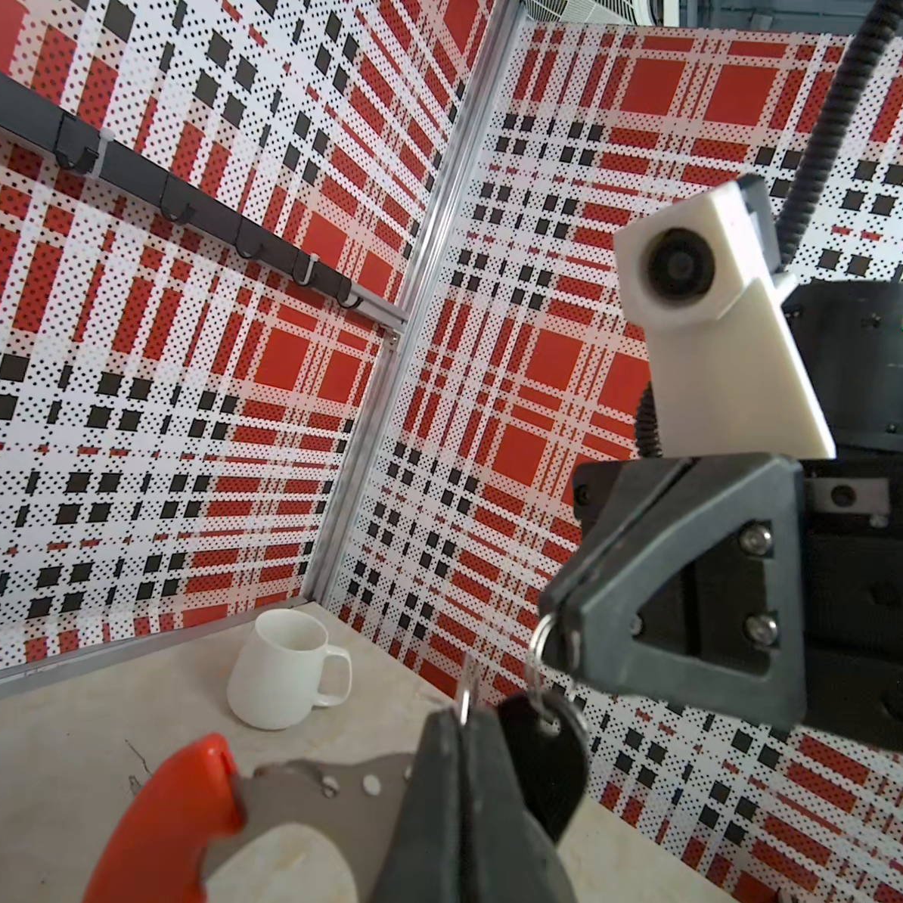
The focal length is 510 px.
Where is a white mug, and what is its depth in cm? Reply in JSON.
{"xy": [275, 678], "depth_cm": 52.5}
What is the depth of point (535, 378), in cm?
75.4
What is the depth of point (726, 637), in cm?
13.5
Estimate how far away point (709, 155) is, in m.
0.670
